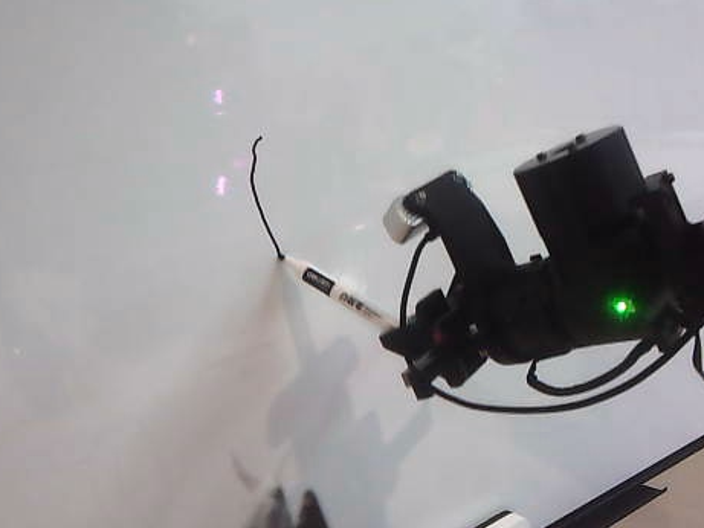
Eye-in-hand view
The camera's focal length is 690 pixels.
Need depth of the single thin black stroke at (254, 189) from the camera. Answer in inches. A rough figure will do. 22 in.
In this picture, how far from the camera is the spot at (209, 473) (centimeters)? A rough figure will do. 57 cm.
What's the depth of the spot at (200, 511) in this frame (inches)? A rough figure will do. 23 in.
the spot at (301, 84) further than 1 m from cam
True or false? False.
